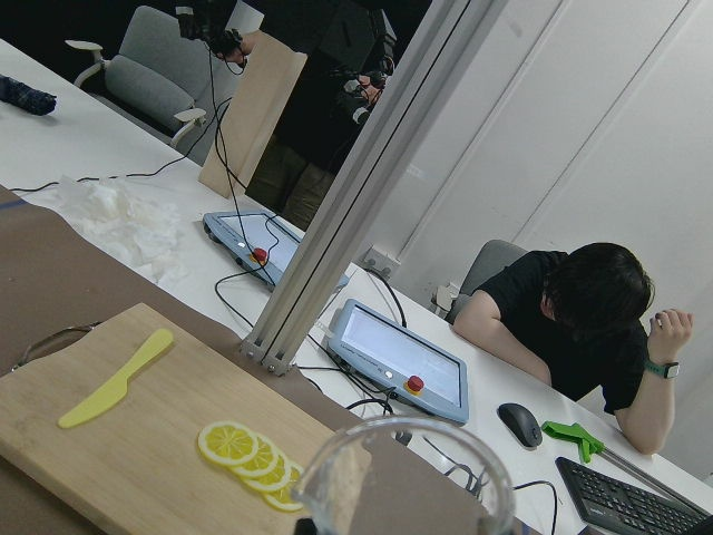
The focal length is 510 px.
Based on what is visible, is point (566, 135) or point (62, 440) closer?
point (62, 440)

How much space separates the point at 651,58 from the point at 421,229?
1200mm

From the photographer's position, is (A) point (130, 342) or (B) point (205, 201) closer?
(A) point (130, 342)

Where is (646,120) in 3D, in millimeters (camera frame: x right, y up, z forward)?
(1228, 615, 2186)

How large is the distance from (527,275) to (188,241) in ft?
2.77

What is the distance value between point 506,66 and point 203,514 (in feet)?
7.36

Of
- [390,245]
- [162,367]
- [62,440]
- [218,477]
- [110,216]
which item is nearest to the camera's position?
[62,440]

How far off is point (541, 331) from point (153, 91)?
76.04 inches

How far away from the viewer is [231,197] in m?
1.32

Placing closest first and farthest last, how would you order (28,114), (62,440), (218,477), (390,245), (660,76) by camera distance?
(62,440) → (218,477) → (28,114) → (660,76) → (390,245)

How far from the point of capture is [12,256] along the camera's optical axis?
60.8 cm

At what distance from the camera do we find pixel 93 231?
859 millimetres

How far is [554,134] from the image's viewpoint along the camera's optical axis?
2.28 meters

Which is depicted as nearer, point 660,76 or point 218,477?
point 218,477

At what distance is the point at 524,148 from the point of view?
7.653 ft

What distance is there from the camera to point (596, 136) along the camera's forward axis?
224.1 centimetres

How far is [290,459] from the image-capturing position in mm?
539

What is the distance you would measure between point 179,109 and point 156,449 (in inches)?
82.41

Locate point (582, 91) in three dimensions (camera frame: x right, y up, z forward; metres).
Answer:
(0.961, 0.745, 2.206)

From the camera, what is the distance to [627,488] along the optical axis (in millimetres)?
1065

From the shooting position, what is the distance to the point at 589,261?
1.16m

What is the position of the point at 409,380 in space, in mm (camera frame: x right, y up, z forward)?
(93, -208, 934)

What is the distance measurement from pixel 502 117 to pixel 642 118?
57.4 centimetres
